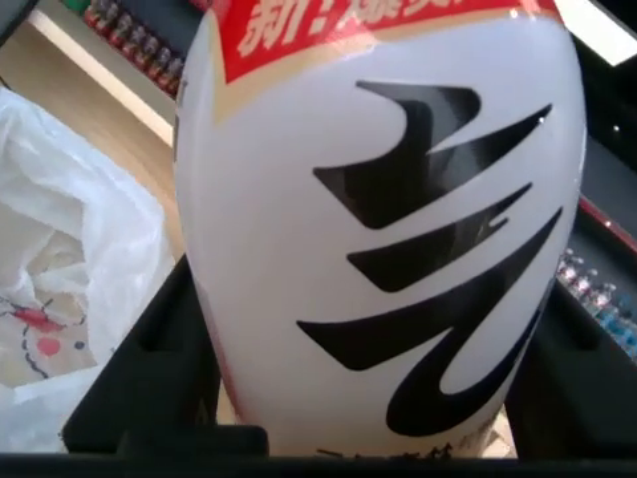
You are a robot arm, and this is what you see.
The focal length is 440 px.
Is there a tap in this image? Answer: no
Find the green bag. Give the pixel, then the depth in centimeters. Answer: There isn't a green bag in this view.
Give the depth of the bag relative to the camera. Answer: 36.4 centimeters
Depth estimate for point 491,156, please. Answer: 5.8 centimeters
Guess how far point 254,283 is from the lens. Answer: 6.6 centimeters
